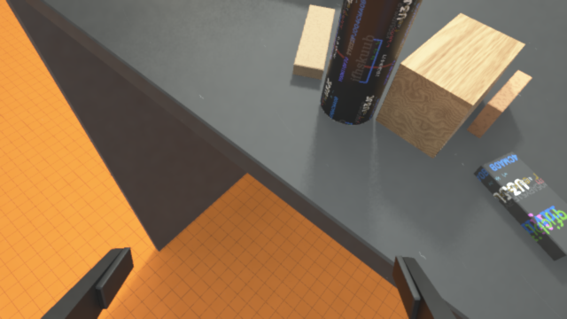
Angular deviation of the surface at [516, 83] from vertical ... 90°
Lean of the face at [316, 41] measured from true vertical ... 90°
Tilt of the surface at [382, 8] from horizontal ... 90°
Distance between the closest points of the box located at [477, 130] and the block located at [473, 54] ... 0.006 meters
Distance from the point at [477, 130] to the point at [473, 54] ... 0.073 meters
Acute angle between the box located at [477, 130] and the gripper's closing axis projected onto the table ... 47°
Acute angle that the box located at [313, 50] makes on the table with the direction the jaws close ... 81°
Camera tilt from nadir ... 36°
